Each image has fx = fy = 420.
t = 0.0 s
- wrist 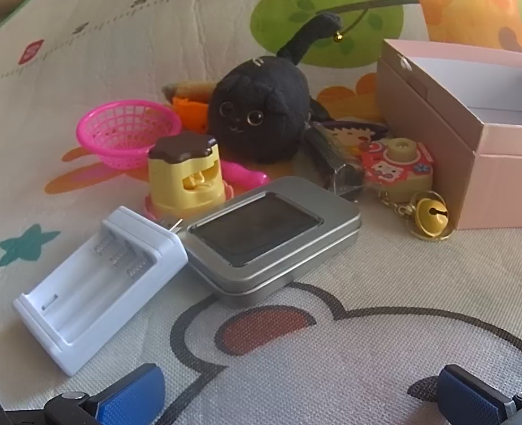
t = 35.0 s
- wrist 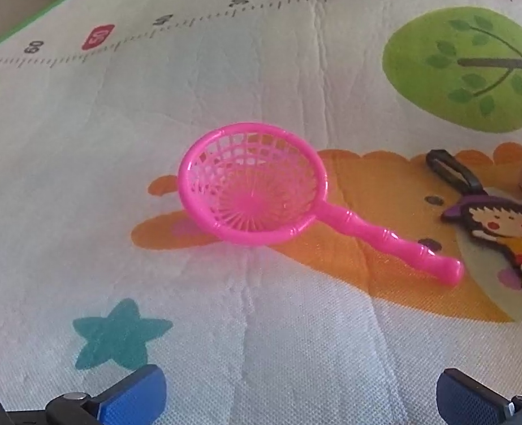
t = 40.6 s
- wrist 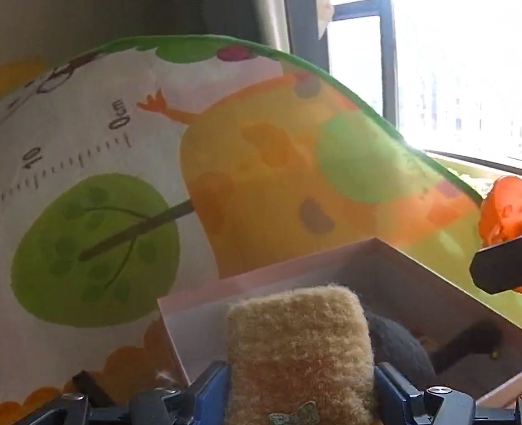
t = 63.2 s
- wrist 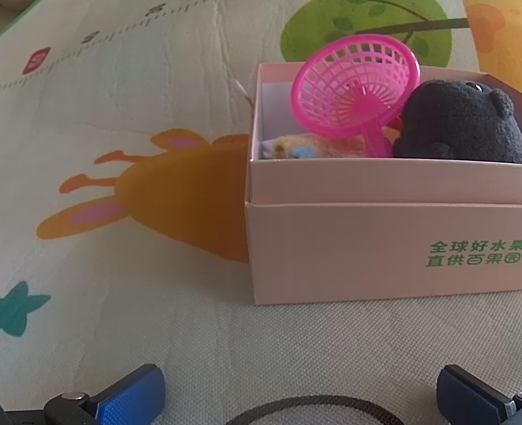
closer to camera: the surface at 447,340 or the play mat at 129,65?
the surface at 447,340

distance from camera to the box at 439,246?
0.170 metres

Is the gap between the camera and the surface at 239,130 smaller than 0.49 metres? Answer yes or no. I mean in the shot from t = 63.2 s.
yes

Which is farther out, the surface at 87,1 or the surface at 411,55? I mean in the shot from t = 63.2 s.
the surface at 87,1

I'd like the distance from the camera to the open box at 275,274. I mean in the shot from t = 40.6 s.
0.336 metres

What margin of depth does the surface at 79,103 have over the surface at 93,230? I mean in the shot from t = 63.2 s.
0.184 metres

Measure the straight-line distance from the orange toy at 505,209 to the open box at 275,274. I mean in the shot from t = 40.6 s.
0.205 metres

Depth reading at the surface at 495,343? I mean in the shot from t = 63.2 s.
0.158 metres

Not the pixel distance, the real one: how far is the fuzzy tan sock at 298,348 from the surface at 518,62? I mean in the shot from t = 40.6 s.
2.540 metres

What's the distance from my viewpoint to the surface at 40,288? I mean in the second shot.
0.203 metres

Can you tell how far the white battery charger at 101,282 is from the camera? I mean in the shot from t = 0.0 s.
0.185 metres

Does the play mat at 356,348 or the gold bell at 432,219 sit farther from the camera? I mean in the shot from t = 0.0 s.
the gold bell

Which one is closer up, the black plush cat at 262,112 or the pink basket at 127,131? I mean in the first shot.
the black plush cat

